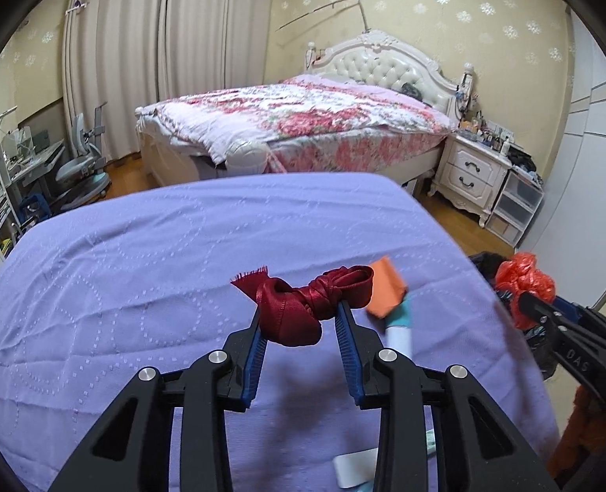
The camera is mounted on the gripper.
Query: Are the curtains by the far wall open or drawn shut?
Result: Drawn shut
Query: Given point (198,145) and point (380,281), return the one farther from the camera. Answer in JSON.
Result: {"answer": "point (198,145)"}
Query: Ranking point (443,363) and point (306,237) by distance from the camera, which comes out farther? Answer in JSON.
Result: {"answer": "point (306,237)"}
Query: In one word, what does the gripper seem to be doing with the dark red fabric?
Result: Holding
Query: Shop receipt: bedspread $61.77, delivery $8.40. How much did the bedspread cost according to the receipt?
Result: The bedspread cost $61.77.
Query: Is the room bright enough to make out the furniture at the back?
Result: Yes, the room is well lit and the furniture at the back is easy to see.
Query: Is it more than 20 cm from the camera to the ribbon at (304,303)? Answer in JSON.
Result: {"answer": false}
